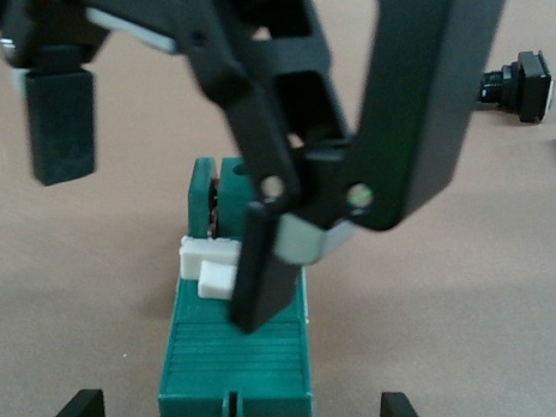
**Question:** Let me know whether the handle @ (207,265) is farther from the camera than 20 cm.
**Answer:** no

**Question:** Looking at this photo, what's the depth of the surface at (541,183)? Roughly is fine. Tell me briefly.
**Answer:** The surface at (541,183) is at a depth of 26 cm.

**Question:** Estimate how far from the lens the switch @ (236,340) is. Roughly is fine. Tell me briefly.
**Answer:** The camera is separated from the switch @ (236,340) by 14 cm.

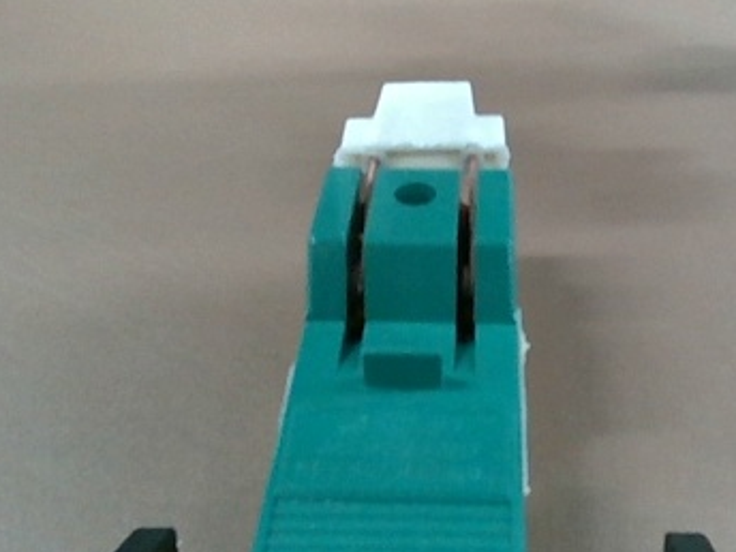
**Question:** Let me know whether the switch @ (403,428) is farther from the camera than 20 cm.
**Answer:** no

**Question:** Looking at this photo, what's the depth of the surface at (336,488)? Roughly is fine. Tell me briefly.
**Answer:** The surface at (336,488) is at a depth of 14 cm.

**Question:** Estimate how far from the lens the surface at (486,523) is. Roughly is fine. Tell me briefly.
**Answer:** The camera is separated from the surface at (486,523) by 13 cm.

